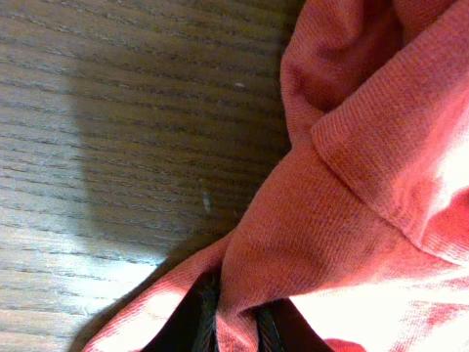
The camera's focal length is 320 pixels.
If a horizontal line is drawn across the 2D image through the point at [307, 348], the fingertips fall above it.
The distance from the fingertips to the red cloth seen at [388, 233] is 5 cm.
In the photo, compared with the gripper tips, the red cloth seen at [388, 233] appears higher.
